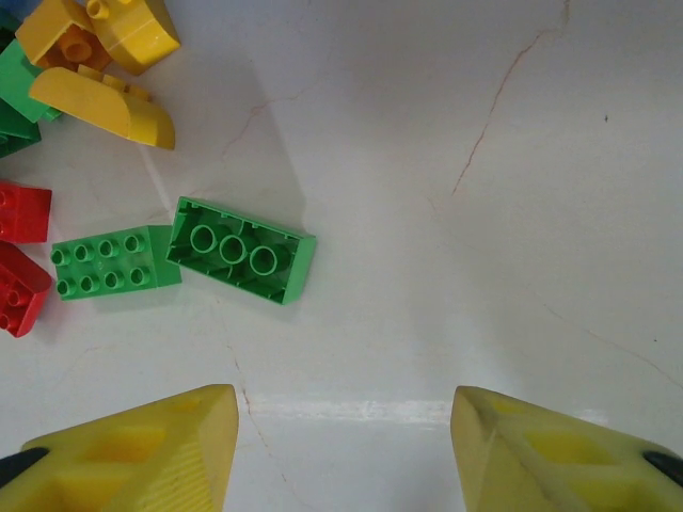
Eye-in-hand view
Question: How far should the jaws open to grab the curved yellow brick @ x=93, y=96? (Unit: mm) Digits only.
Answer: 24

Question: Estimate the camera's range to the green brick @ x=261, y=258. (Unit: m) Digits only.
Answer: 0.19

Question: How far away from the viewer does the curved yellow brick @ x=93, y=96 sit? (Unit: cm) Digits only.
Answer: 19

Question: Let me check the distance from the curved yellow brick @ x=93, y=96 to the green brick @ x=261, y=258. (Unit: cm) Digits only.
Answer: 11

